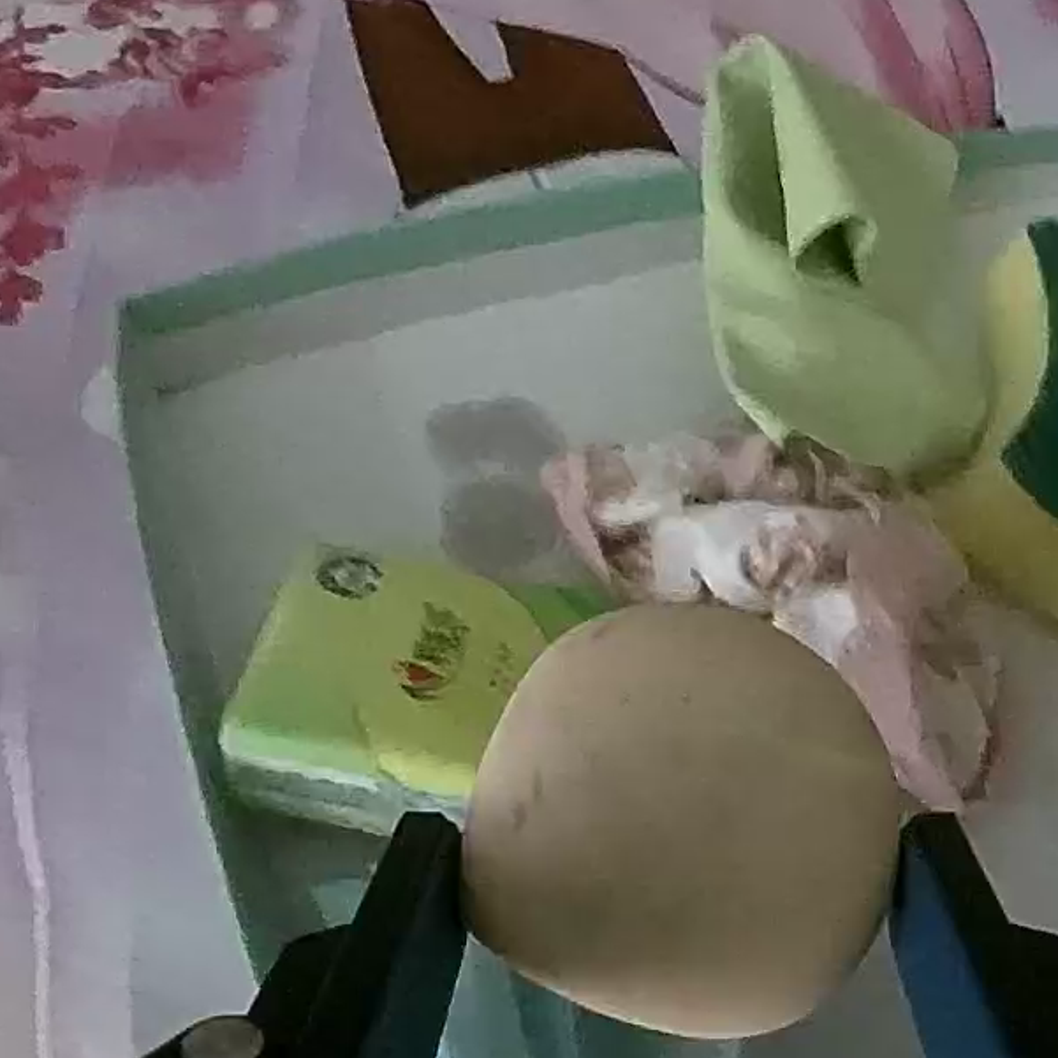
Input: Looking at the picture, what's the actual width of the beige soft ball at x=687, y=803? (Unit: meters)
Output: 0.046
Input: How far is the beige soft ball at x=687, y=803 from me, looking through this camera? (Unit: meters)
Output: 0.110
